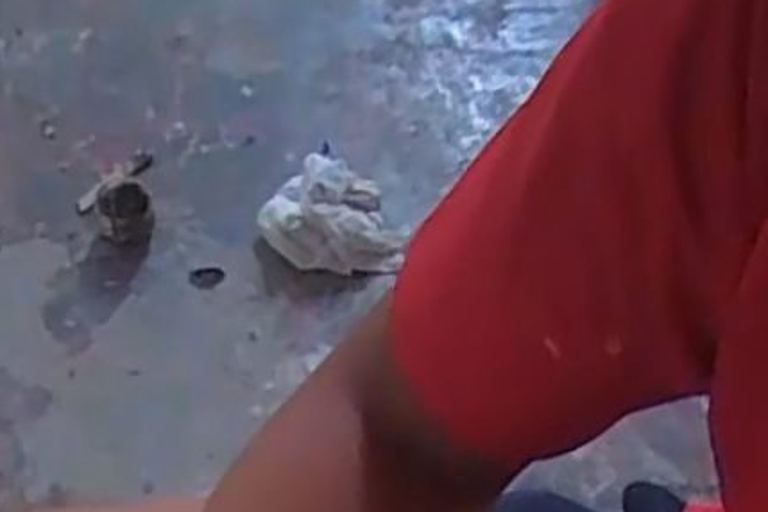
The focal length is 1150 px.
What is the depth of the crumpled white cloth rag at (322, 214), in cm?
110.2
